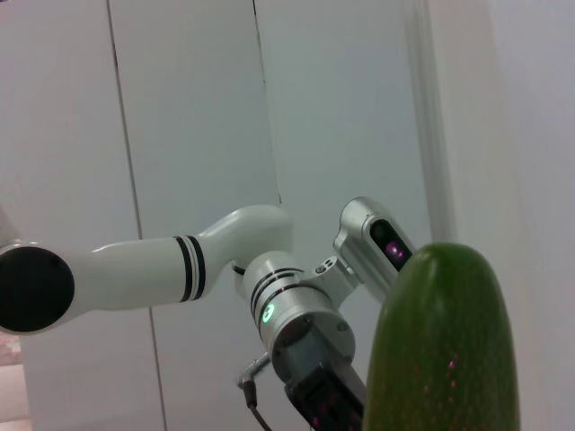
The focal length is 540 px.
**From the viewpoint of this shot, is pixel (146, 347) under 1.1 m away?**
no

**From the viewpoint of this shot, is pixel (80, 90) under 0.7 m away?**
no

**From the viewpoint of this shot, is pixel (192, 315) under 0.7 m away?**
no

**From the viewpoint of this shot, is pixel (44, 314) under 0.5 m away?**
yes

**From the viewpoint of this shot, is pixel (537, 28) under 1 m away?**
yes

**From the viewpoint of this shot, is pixel (172, 212) under 3 m away?**
yes

**how far away is pixel (138, 203) from the camera in this shot
In m, please.**
1.43 m

